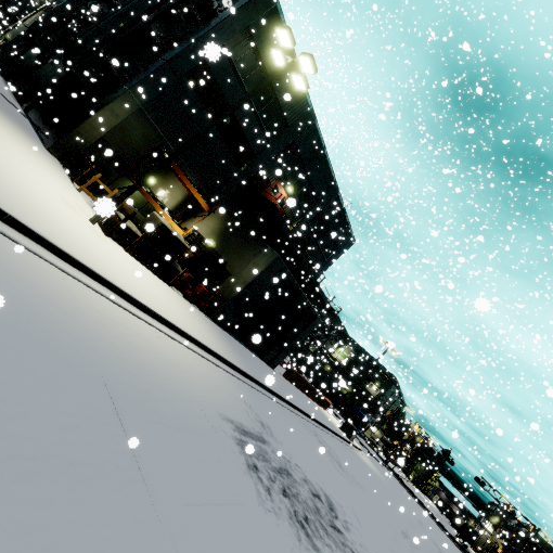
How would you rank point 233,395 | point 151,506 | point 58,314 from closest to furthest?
1. point 151,506
2. point 58,314
3. point 233,395

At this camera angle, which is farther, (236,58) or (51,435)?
(236,58)

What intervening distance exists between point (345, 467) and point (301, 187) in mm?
20332

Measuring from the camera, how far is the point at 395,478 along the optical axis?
2085 inches

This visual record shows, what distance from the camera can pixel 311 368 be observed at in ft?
199

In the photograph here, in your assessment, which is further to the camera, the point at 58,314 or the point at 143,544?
the point at 58,314

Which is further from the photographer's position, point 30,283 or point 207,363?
point 207,363

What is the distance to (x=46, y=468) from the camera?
340cm

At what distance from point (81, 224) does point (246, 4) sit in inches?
622

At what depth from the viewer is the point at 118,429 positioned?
15.7ft

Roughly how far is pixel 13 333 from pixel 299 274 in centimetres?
3104

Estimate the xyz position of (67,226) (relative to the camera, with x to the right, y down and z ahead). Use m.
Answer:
(-5.49, -1.36, 9.37)

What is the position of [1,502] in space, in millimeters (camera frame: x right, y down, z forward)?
(-2071, 1697, 2847)

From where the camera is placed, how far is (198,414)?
7.56 m

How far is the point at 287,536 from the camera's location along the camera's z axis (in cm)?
660

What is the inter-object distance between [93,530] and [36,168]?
12030 mm

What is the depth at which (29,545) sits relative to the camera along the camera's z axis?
9.10 ft

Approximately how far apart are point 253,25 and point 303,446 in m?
21.9

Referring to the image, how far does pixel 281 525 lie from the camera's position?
6717 millimetres

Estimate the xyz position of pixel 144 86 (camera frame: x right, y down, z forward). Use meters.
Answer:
(-6.77, -9.85, 17.63)

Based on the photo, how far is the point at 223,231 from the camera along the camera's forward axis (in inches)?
851

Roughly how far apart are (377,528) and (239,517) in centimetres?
1110

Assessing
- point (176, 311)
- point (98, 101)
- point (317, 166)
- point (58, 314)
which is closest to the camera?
point (58, 314)
